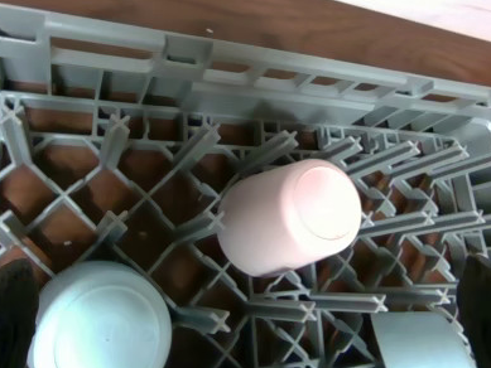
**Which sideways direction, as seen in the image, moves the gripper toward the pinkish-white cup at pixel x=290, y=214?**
right

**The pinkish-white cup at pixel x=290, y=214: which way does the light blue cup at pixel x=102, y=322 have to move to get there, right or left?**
right

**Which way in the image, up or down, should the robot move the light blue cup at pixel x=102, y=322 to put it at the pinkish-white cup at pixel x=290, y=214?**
up

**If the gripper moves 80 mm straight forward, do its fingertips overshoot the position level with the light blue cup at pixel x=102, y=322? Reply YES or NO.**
YES

